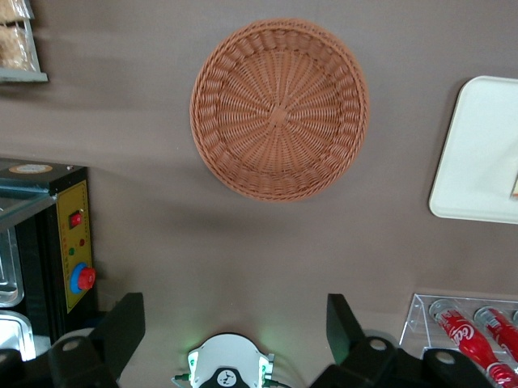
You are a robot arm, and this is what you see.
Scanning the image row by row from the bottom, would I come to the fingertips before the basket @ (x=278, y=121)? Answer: yes
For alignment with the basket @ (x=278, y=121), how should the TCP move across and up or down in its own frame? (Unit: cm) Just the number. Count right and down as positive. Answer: +4.6, -12.1
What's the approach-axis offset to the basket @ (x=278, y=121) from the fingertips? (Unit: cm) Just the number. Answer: 42.3
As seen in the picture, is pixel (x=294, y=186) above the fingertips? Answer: yes
